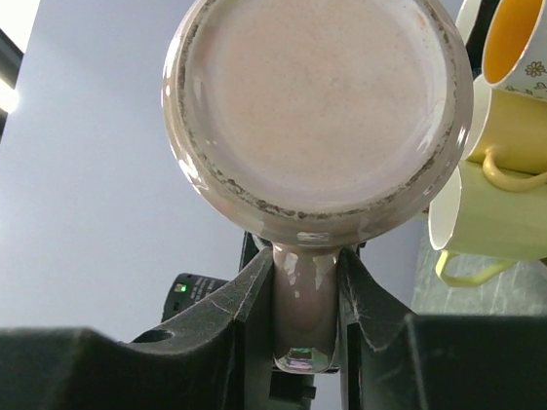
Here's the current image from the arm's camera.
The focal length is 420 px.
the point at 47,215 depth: 34.0 inches
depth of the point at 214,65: 4.3 inches
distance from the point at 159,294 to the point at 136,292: 1.7 inches
